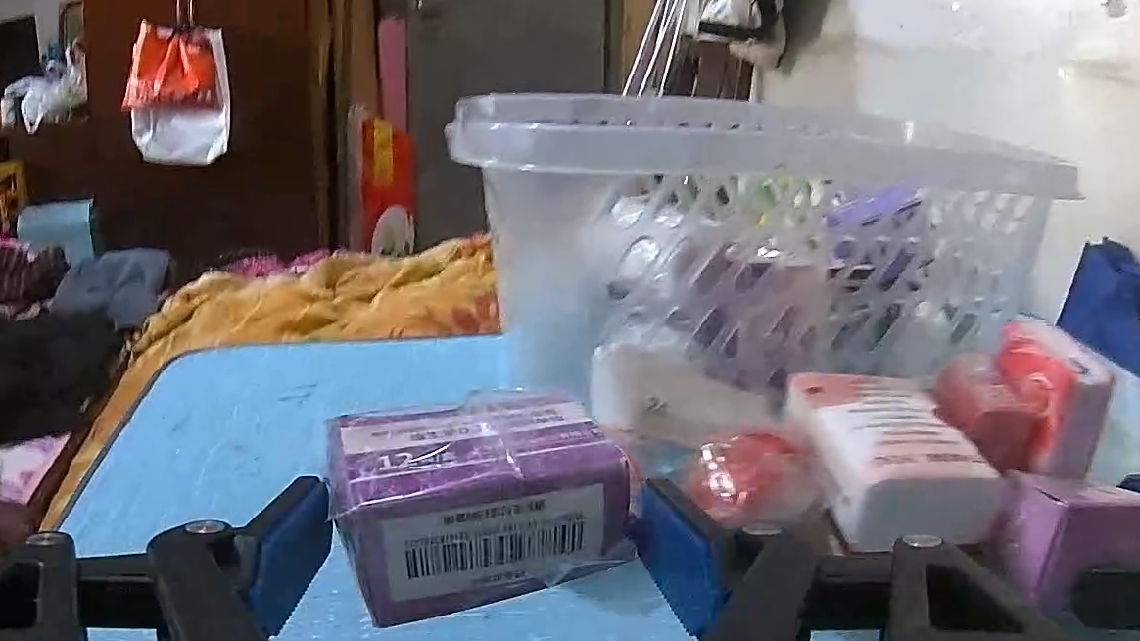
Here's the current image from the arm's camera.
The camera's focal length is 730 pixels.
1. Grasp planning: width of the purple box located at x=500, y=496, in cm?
5.7 cm
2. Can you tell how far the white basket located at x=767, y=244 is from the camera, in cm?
25.0 cm
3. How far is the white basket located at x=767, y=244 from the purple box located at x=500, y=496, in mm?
164 mm
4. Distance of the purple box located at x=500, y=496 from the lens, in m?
0.137 m
